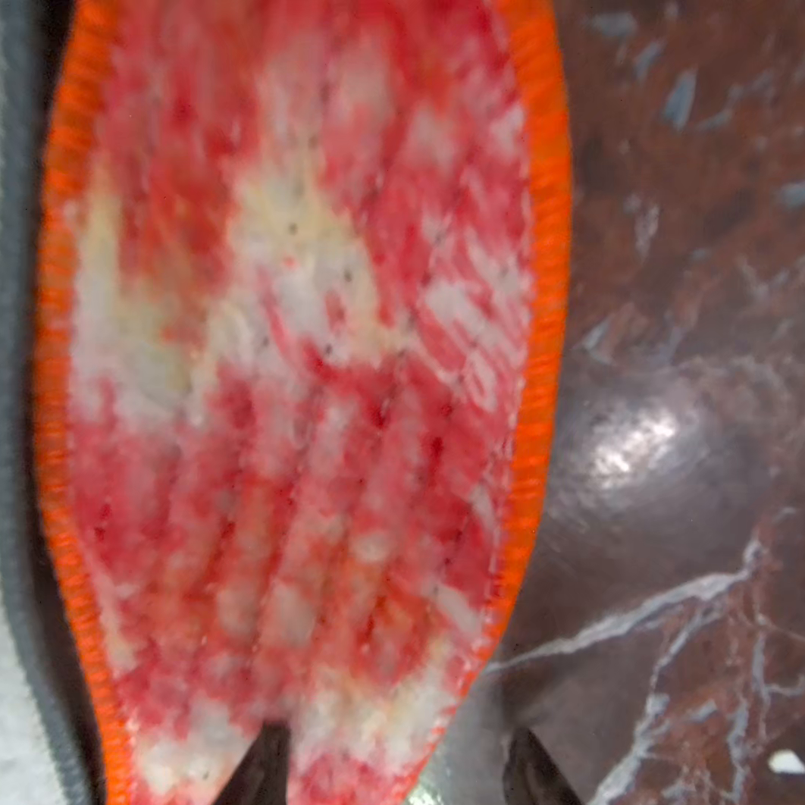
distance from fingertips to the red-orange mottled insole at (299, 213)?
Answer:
Roughly 8.6 centimetres.
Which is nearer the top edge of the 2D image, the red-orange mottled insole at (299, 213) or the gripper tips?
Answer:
The red-orange mottled insole at (299, 213).
